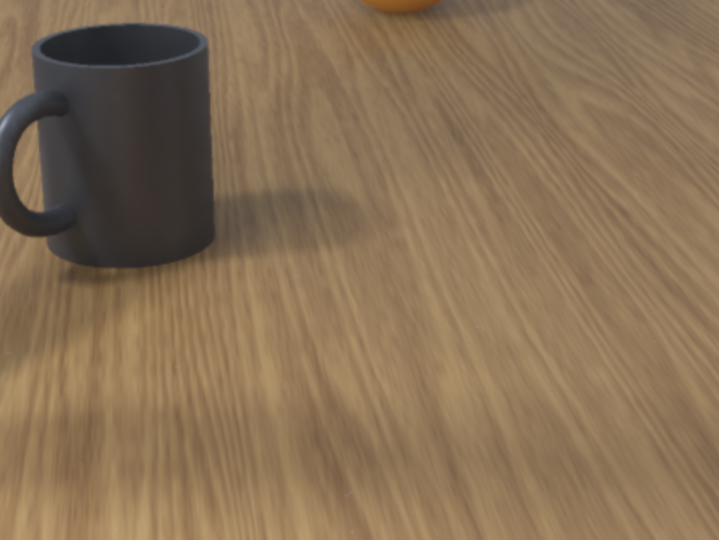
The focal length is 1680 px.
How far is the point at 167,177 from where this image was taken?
2.090 feet

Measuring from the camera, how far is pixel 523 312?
23.86 inches

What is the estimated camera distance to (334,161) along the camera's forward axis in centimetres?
76.3

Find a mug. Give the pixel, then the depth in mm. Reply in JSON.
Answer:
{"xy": [114, 146], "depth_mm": 626}

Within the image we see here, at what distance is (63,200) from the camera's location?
0.642m

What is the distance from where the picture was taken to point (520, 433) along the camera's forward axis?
0.520 meters

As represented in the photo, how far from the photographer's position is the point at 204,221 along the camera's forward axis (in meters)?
0.660

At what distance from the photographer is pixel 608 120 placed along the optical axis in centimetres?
81.8
